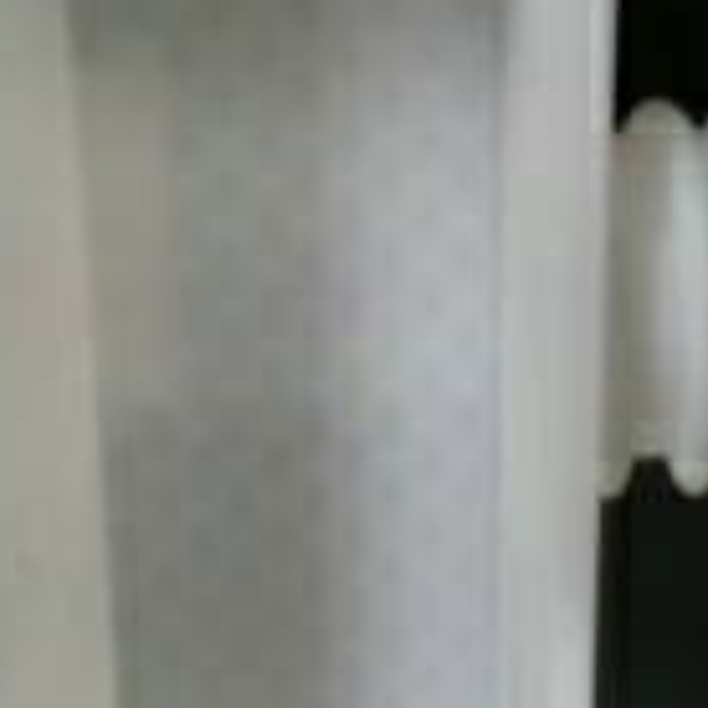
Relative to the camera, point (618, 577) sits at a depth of 12 cm.
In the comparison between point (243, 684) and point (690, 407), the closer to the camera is point (690, 407).
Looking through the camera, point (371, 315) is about 12 cm away.
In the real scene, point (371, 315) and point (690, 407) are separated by 5 cm, point to point.
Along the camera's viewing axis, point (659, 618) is 12 cm out.
